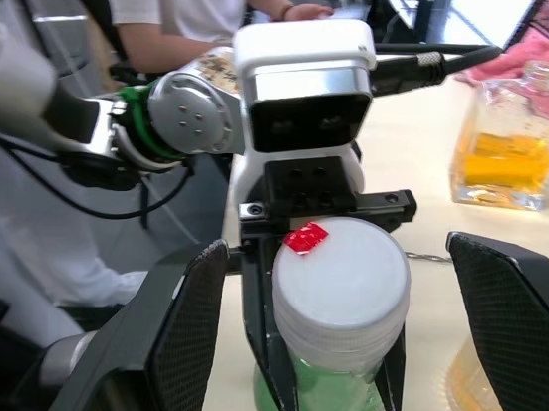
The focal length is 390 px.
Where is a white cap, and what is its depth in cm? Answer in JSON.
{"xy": [340, 295], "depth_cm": 9.1}
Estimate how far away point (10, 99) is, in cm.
25.4
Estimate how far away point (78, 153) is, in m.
0.293
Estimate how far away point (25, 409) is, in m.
0.354
